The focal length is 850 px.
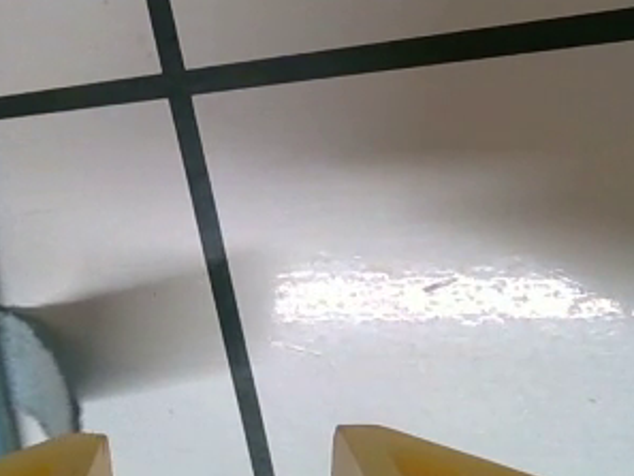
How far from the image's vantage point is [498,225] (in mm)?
121

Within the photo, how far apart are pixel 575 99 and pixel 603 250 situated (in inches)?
0.83

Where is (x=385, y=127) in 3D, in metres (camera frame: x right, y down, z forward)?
(0.009, -0.016, 0.120)

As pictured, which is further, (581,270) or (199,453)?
(199,453)

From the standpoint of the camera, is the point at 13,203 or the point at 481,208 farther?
the point at 13,203

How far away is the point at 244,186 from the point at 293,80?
0.76 inches

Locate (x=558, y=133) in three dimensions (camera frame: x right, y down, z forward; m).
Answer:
(0.031, -0.014, 0.114)

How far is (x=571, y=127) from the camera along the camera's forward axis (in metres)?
0.113

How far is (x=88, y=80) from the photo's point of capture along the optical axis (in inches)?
5.14

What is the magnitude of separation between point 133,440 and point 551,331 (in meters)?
0.079

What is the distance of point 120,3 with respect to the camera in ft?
0.406

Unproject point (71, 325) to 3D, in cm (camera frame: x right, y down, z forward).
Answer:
(-4.5, 1.6, 15.2)

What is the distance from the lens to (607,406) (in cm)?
12.8

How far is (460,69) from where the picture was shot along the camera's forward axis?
0.374ft

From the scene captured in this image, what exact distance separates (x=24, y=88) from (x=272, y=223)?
47 millimetres

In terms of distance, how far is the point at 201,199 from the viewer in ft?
0.438

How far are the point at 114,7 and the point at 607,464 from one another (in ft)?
0.326

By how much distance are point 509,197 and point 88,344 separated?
79 millimetres

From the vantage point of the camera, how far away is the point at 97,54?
5.06 inches

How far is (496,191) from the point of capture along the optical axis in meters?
0.120
